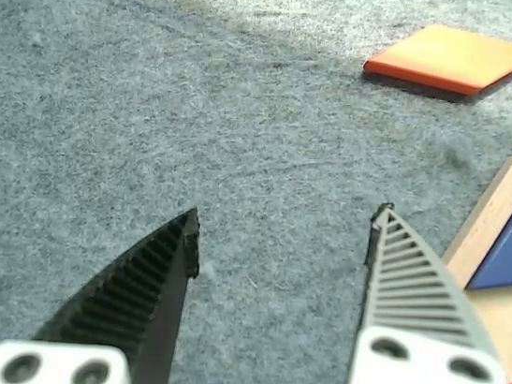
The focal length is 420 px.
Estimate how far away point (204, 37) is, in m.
0.194
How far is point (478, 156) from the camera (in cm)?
17.8
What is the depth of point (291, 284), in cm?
16.8
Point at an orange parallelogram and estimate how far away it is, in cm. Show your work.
Pixel: (447, 56)
Edge pixels: (437, 89), (451, 27)
Apparent size = √((451 - 437)² + (89 - 27)²) = 64 px
Real size ≈ 2.8 cm
Depth = focal length · real size / apparent size = 420 · 2.8 / 64 = 18.4 cm
